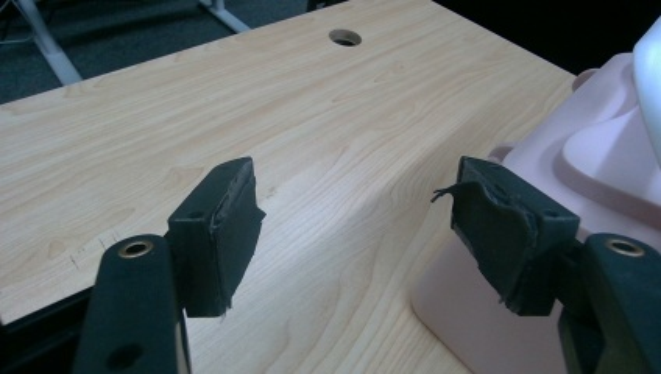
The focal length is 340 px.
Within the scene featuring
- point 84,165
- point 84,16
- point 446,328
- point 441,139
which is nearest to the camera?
point 446,328

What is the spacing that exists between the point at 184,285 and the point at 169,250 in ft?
0.04

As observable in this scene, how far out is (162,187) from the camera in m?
0.30

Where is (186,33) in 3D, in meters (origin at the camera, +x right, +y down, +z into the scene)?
(-0.682, -0.727, 1.589)

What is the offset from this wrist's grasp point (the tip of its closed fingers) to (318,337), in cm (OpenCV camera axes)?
(-1.8, 10.4, 12.7)

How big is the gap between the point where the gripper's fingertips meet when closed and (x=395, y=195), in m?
0.22

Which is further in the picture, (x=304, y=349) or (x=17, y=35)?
(x=17, y=35)

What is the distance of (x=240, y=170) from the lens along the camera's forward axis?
9.7cm

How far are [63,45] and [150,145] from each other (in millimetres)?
1547

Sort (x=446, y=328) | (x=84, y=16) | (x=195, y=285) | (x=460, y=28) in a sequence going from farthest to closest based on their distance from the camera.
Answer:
1. (x=84, y=16)
2. (x=460, y=28)
3. (x=446, y=328)
4. (x=195, y=285)

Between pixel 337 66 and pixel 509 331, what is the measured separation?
1.211 ft

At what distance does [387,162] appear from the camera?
0.35m

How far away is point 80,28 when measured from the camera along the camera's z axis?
58.79 inches

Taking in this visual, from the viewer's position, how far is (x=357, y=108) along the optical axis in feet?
1.32

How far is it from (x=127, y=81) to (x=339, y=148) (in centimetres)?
24.8

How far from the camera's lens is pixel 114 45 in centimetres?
145.9

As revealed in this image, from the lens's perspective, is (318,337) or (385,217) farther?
(385,217)

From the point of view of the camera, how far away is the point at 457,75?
480 mm

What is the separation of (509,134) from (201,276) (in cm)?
42.7

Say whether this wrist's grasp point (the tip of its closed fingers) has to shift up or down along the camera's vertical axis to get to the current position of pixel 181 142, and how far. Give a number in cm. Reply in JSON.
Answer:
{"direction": "up", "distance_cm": 4.6}

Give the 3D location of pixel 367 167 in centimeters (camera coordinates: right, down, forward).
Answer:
(3.7, -2.0, 34.5)

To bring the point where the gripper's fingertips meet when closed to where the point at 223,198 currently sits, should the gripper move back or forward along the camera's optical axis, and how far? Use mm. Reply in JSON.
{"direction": "back", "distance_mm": 30}

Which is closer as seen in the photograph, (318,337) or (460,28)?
(318,337)

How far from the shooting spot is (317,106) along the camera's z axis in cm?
39.2

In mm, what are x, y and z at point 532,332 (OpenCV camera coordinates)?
(104, 75, 173)

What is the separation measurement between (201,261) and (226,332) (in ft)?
0.60

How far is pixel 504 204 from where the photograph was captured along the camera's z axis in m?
0.08
